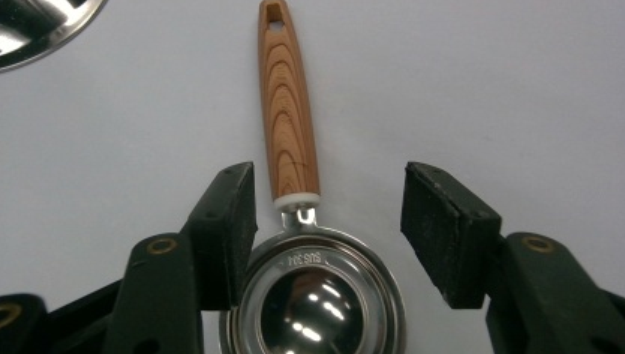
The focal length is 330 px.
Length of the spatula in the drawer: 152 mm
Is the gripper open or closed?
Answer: The gripper is open.
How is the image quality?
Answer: Slightly soft and grainy, with dull lighting.
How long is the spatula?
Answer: The spatula is 152 mm long.
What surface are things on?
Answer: They are on a plain, pale grey or white surface.
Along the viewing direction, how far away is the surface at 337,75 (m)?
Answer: 0.178 m.
